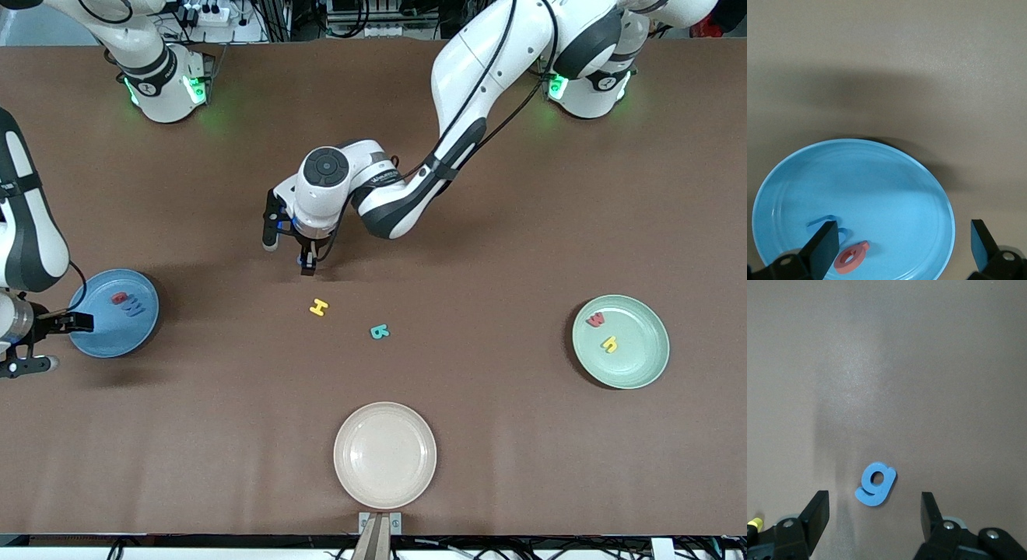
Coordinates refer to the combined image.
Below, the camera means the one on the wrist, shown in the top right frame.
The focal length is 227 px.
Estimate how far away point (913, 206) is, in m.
0.236
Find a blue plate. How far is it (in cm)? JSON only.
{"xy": [877, 186], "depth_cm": 22.9}
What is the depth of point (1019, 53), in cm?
20.4
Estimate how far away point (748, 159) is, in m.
0.222
